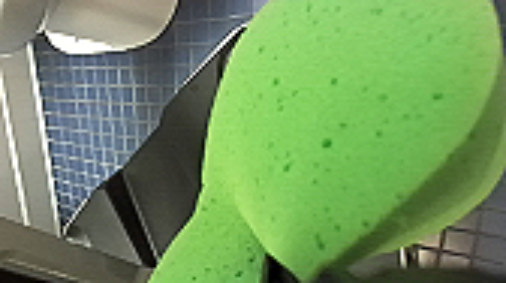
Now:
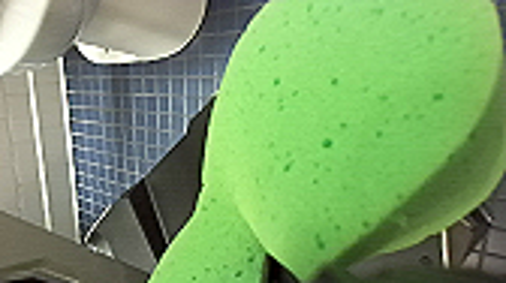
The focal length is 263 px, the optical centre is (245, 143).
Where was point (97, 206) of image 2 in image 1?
[77, 199]
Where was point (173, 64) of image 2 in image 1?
[148, 53]
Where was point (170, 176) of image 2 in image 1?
[146, 166]
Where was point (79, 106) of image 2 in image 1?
[53, 99]
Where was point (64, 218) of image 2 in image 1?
[42, 212]
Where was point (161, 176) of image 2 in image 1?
[137, 166]
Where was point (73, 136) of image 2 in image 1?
[47, 131]
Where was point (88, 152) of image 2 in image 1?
[66, 145]
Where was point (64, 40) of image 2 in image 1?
[27, 31]
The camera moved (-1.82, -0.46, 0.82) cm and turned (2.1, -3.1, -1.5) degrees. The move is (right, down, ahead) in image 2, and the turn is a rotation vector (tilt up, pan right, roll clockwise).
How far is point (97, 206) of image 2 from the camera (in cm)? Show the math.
In image 1: (77, 199)
Lens distortion: small
With the camera's turn undone = (77, 199) rotated by (-2.1, 3.1, 1.5) degrees = (94, 203)
Parallax in x = 94 - 97 = -3 px, too small to triangulate
Estimated depth ≈ 101.1 cm
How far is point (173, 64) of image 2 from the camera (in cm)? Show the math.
In image 1: (148, 53)
Lens distortion: small
With the camera's turn undone = (148, 53) rotated by (-2.1, 3.1, 1.5) degrees = (167, 63)
Parallax in x = 167 - 173 = -6 px, too small to triangulate
Estimated depth ≈ 71.3 cm
